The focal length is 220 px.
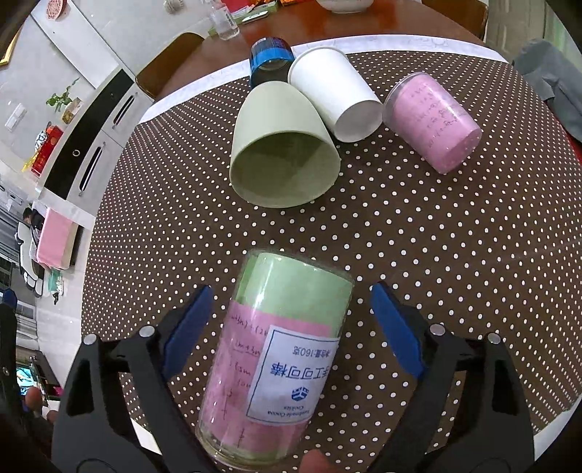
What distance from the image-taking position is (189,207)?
0.231 m

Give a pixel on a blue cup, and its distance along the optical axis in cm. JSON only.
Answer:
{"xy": [271, 60], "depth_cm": 20.0}

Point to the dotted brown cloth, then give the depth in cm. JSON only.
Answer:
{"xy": [437, 255], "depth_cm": 14.0}

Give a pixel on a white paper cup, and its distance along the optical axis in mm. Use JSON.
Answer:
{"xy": [335, 91], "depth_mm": 160}

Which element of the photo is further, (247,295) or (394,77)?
(394,77)

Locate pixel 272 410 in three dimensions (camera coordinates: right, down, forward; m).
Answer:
(-0.010, 0.089, 0.080)

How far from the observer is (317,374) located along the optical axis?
93 millimetres

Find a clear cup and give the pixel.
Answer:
(276, 357)

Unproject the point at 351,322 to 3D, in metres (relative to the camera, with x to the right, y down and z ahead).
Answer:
(0.041, 0.068, 0.142)

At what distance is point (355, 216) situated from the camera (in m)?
0.171

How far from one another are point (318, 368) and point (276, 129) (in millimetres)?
134

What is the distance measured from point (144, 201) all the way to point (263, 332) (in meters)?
0.276

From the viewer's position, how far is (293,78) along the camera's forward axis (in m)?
0.186

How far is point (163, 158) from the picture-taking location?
0.294 meters

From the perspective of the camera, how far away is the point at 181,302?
0.623 feet

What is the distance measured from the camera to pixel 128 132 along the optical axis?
96.8 centimetres

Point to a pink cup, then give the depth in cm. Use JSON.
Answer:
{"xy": [433, 124], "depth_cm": 12.8}

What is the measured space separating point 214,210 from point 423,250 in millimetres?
193

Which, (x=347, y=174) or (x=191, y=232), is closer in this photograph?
(x=347, y=174)

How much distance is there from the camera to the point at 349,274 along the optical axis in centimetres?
15.6

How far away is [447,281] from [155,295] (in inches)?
10.76

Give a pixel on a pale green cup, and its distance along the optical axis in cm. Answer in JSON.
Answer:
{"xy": [284, 146], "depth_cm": 19.7}

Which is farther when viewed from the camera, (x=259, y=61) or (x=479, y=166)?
(x=259, y=61)
